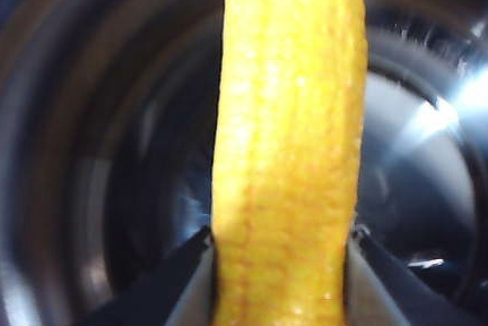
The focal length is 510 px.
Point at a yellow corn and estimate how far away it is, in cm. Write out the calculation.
Position in the image: (295, 44)
Edge pixels: (216, 143), (358, 152)
Span in the image = √((358 - 216)² + (152 - 143)²) = 142 px
True span ≈ 3.4 cm
Distance = focal length · true span / span in the image = 510 · 3.4 / 142 = 12.2 cm
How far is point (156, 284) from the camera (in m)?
0.097
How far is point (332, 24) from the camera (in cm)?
11.6
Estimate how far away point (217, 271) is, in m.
0.119
